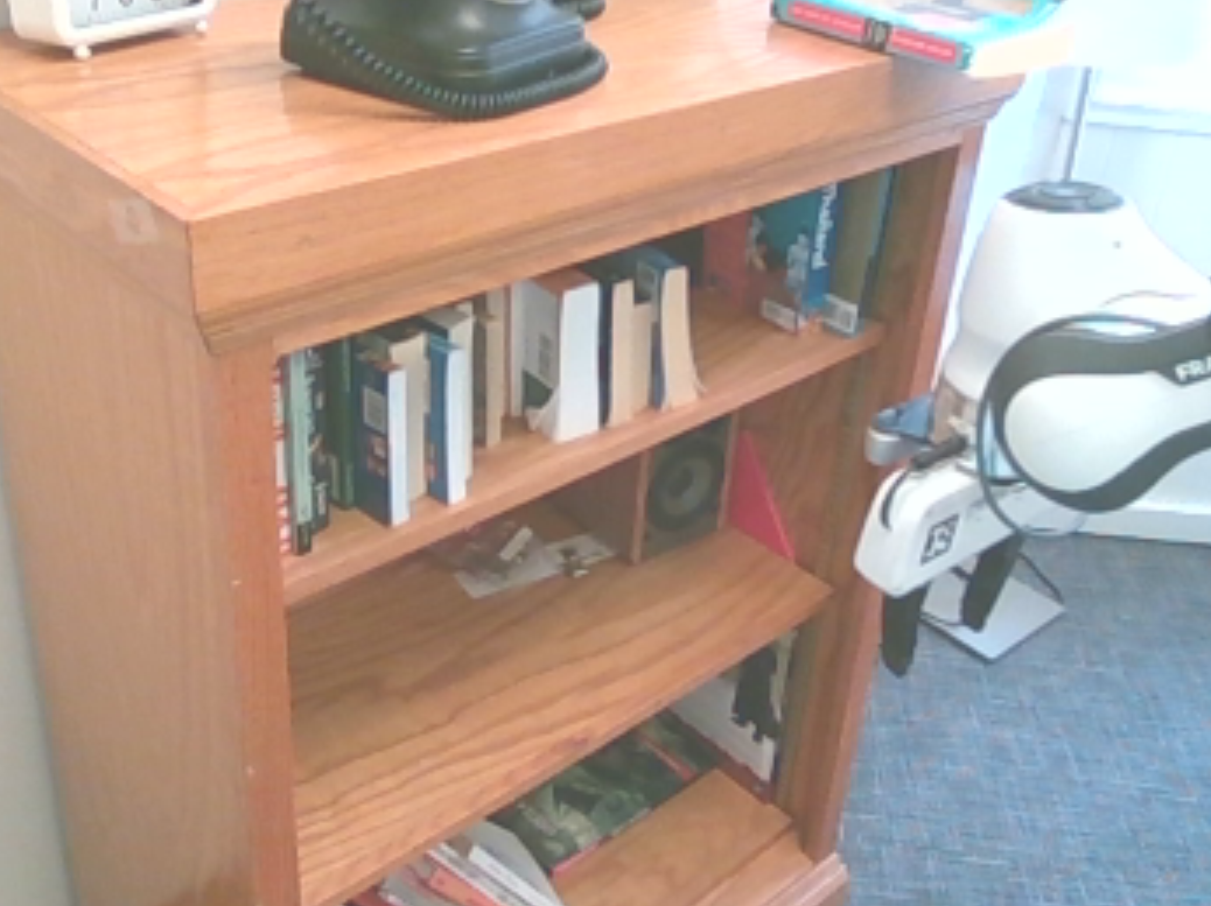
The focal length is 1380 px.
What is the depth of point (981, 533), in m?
0.913
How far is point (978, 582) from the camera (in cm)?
99.3
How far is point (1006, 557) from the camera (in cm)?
97.3
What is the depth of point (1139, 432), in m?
0.694
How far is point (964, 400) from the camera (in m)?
0.856
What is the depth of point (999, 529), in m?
0.927
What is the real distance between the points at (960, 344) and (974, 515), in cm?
11.8
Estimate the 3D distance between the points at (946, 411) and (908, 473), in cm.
5.4
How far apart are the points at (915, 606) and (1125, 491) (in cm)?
23.1
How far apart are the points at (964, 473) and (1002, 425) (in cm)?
12.2
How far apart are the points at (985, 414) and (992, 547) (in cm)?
16.7
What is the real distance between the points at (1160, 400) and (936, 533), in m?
0.213
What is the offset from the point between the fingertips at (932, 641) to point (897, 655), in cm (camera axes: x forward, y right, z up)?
-3.7, -3.5, -0.3
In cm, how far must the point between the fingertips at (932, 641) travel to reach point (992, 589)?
5.6
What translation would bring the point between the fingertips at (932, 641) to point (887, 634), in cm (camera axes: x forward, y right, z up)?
-3.7, -4.3, 1.2
